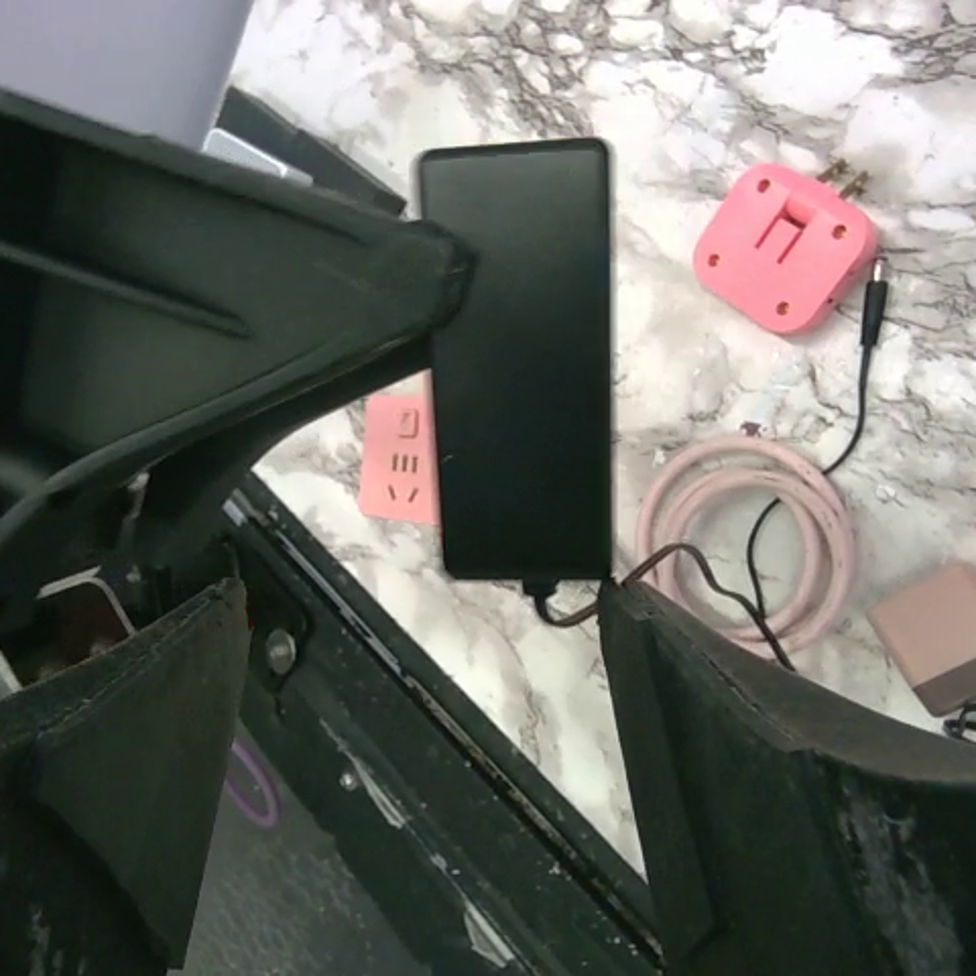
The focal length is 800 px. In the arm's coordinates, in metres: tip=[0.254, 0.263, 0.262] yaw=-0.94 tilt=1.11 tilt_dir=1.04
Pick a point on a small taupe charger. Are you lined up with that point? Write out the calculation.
Small taupe charger: at (954, 635)
Where the gripper would land, going straight down: (816, 577)
Offset right in the image ≈ 0.053 m
Offset up in the image ≈ -0.020 m
Image right, in the arm's axes = (cos(yaw), sin(yaw)) = (cos(-0.94), sin(-0.94)) = (0.590, -0.808)
Image up, in the arm's axes = (-sin(yaw), cos(yaw)) = (0.808, 0.590)
Move = offset right × image right + offset up × image up = 0.053 × (0.590, -0.808) + (-0.020) × (0.808, 0.590) = (0.015, -0.055) m
New position = tip + move = (0.254, 0.263) + (0.015, -0.055) = (0.269, 0.208) m
Distance to move = √(0.015² + (-0.055)²) = 0.057 m
Lined up (within 0.02 m)? 0.057 ≥ 0.02, so no
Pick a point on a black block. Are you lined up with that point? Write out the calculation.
Black block: at (517, 387)
Where the gripper would land, going straight down: (816, 577)
Offset right in the image ≈ 0.030 m (as if seen from straight overhead; perspective puts the point's pixel left of the landing spot)
Offset up in the image ≈ 0.034 m
Image right, in the arm's axes = (cos(yaw), sin(yaw)) = (cos(-0.94), sin(-0.94)) = (0.590, -0.808)
Image up, in the arm's axes = (-sin(yaw), cos(yaw)) = (0.808, 0.590)
Move = offset right × image right + offset up × image up = 0.030 × (0.590, -0.808) + 0.034 × (0.808, 0.590) = (0.045, -0.004) m
New position = tip + move = (0.254, 0.263) + (0.045, -0.004) = (0.299, 0.259) m
Distance to move = √(0.045² + (-0.004)²) = 0.045 m
Lined up (within 0.02 m)? 0.045 ≥ 0.02, so no
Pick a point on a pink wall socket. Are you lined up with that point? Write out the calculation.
Pink wall socket: at (399, 460)
Where the gripper would land, going straight down: (816, 577)
Offset right in the image ≈ -0.160 m
Offset up in the image ≈ 0.057 m
Image right, in the arm's axes = (cos(yaw), sin(yaw)) = (cos(-0.94), sin(-0.94)) = (0.590, -0.808)
Image up, in the arm's axes = (-sin(yaw), cos(yaw)) = (0.808, 0.590)
Move = offset right × image right + offset up × image up = -0.160 × (0.590, -0.808) + 0.057 × (0.808, 0.590) = (-0.048, 0.163) m
New position = tip + move = (0.254, 0.263) + (-0.048, 0.163) = (0.206, 0.426) m
Distance to move = √((-0.048)² + 0.163²) = 0.170 m
Lined up (within 0.02 m)? 0.170 ≥ 0.02, so no
